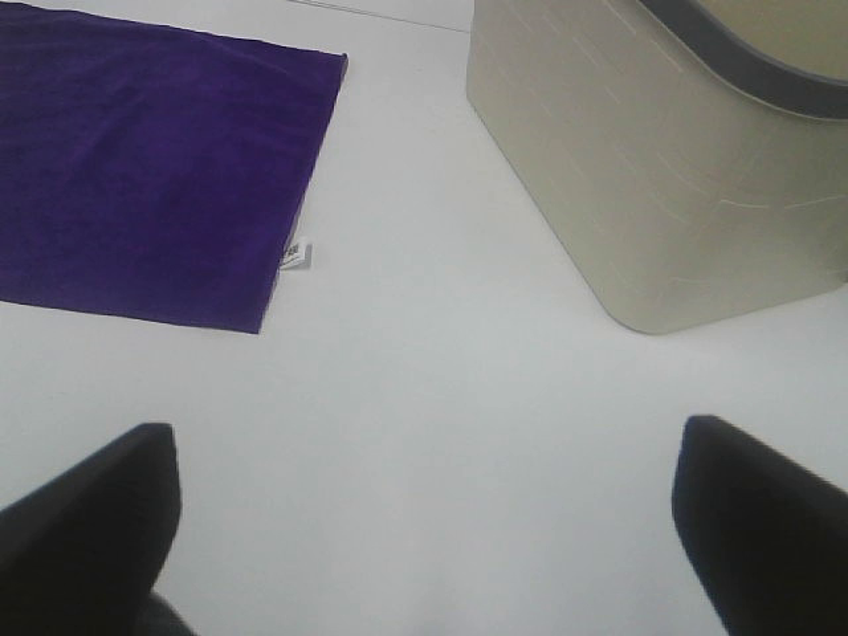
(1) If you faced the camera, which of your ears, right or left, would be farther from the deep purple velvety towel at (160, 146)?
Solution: left
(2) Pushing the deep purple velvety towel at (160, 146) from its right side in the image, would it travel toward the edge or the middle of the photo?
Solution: the edge
